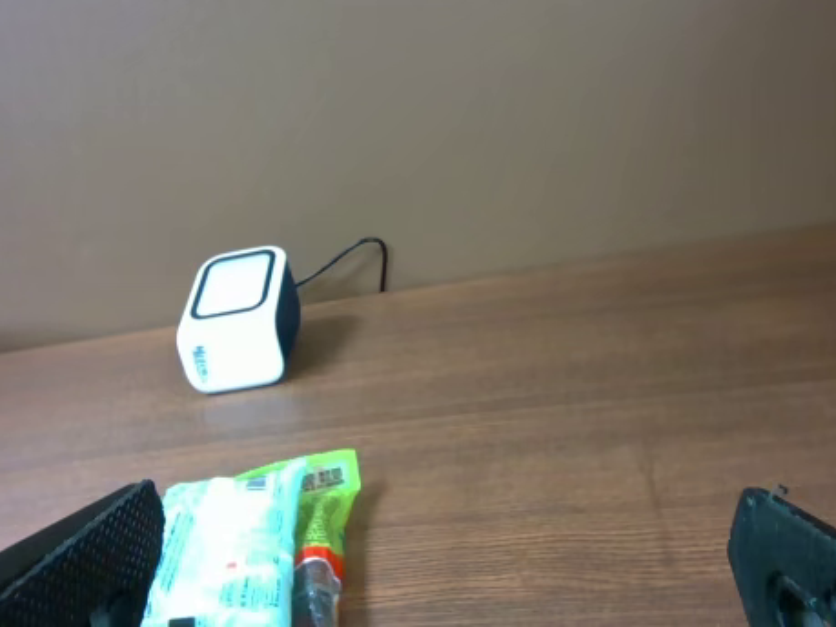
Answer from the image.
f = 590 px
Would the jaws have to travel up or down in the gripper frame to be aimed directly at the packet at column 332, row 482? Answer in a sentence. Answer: In the gripper frame, the vertical direction toward the packet at column 332, row 482 is down.
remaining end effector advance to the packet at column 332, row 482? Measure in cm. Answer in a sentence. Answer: The axial distance from the jaws to the packet at column 332, row 482 is 19.8 centimetres.
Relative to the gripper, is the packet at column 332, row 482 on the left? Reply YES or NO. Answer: YES.
